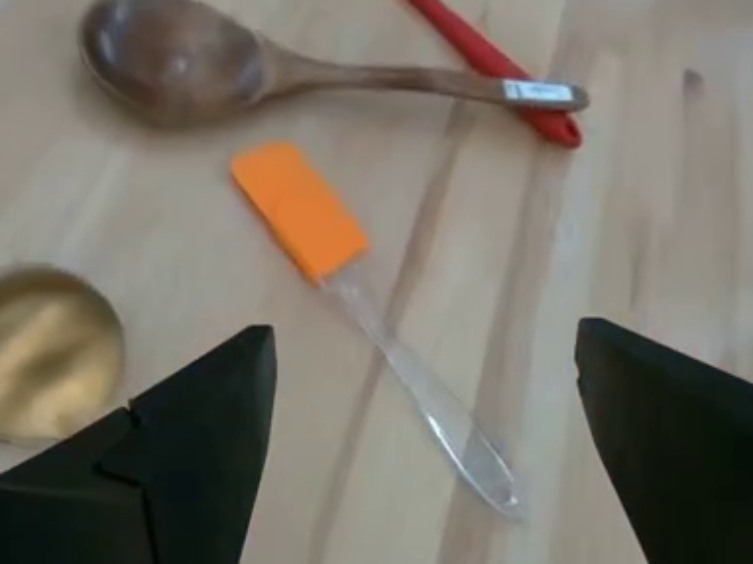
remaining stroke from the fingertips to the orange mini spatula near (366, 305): 13 centimeters
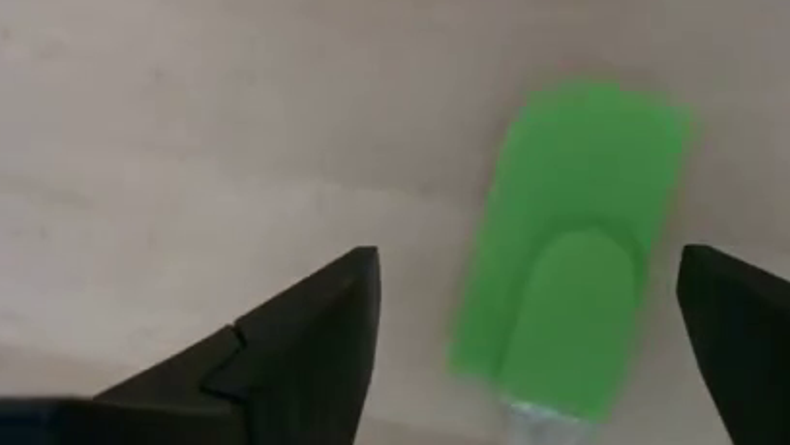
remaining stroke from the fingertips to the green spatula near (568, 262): 1 centimeter
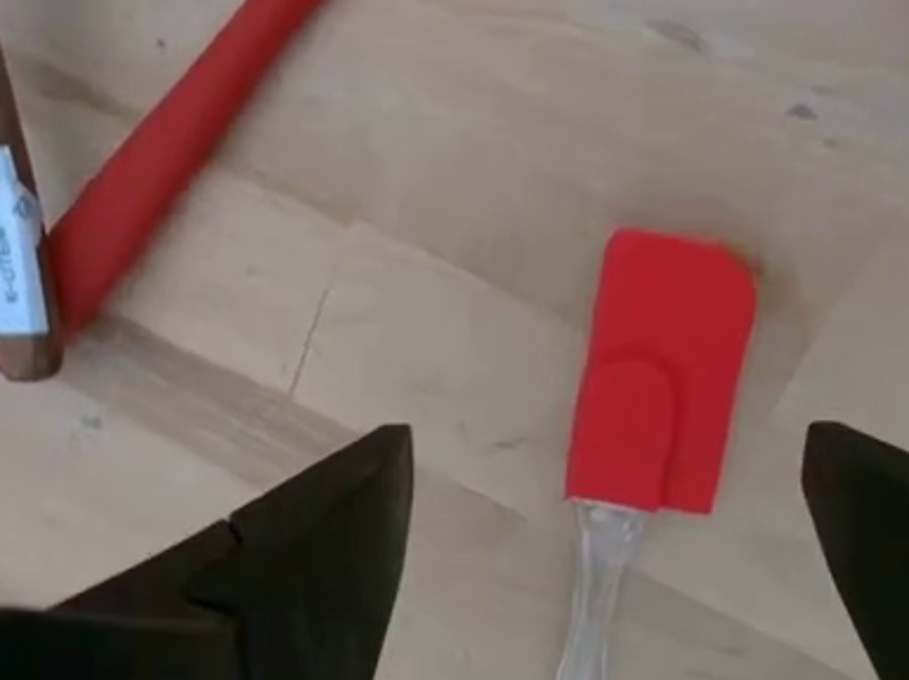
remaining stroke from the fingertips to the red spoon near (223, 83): 7 centimeters
